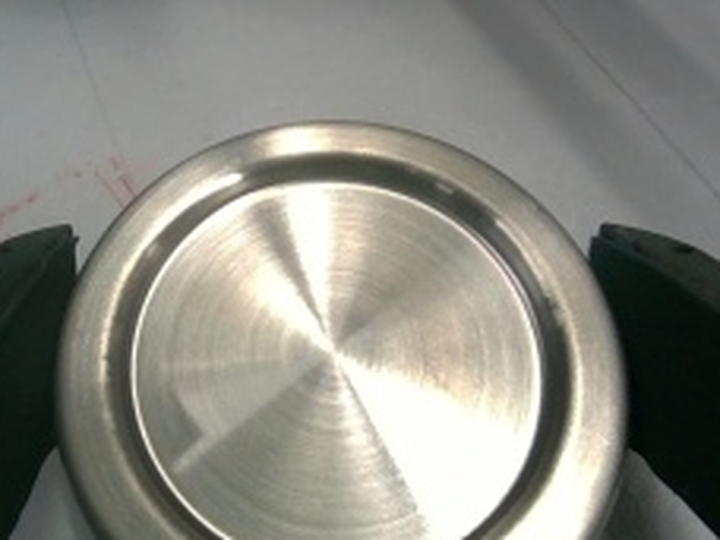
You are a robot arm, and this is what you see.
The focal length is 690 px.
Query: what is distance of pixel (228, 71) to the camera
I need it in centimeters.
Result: 13.3 cm
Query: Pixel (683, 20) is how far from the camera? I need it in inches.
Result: 5.7 in
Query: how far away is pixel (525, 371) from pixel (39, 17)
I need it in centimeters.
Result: 12.3 cm
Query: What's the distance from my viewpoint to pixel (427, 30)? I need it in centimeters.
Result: 14.0 cm
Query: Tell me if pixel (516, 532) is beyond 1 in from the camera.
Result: Yes
